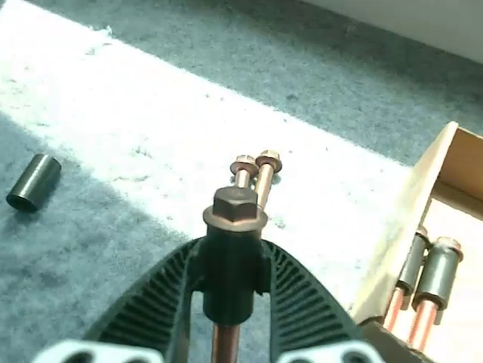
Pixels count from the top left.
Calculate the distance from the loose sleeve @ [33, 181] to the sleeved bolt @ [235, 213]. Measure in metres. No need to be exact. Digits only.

0.17

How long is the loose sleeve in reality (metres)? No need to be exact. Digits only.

0.04

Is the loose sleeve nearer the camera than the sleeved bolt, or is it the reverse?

sleeved bolt

